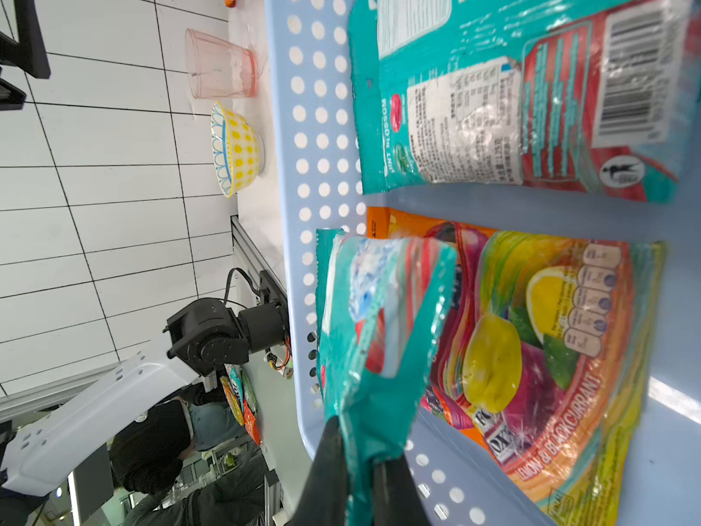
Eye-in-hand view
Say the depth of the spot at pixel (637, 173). About 9.7 centimeters.
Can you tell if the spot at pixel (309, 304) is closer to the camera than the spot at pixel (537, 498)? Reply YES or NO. NO.
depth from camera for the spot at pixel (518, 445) About 14.3 centimeters.
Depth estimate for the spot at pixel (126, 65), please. About 46.8 centimeters.
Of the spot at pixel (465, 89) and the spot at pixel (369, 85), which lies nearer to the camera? The spot at pixel (465, 89).
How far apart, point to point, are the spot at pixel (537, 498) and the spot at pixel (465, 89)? About 18.5 centimeters.
